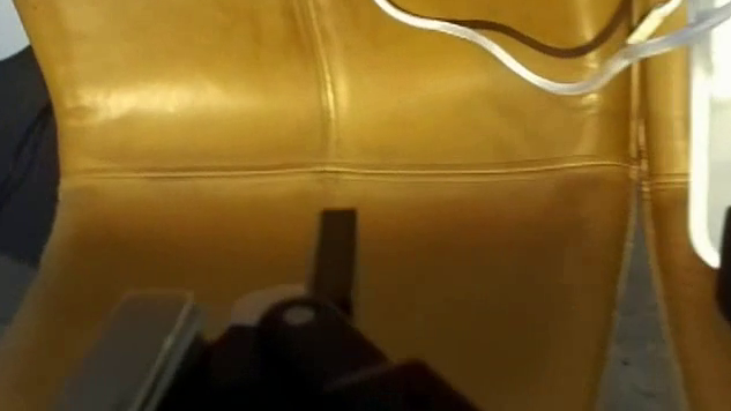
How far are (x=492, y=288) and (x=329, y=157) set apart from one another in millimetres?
164

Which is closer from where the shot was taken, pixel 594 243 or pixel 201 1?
pixel 594 243

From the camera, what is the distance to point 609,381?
0.47 meters

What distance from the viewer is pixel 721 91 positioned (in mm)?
500

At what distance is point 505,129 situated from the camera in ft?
1.80

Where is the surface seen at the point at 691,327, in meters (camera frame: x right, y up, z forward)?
(0.182, -0.068, 0.470)

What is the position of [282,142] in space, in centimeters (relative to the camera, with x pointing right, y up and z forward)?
(-5.9, 4.5, 60.6)

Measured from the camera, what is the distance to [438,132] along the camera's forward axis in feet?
1.86

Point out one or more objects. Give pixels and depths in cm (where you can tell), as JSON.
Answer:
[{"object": "tan leather chair", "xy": [455, 268], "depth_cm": 52.1}, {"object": "thin white cord", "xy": [577, 86]}]

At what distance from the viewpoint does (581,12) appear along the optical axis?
497 millimetres

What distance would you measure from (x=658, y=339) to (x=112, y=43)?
416 mm

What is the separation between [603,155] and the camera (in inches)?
20.56

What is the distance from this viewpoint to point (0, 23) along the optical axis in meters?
1.50

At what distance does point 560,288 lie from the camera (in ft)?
1.58

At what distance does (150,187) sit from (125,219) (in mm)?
30

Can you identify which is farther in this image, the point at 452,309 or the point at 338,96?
the point at 338,96

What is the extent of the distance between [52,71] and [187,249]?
0.562 feet
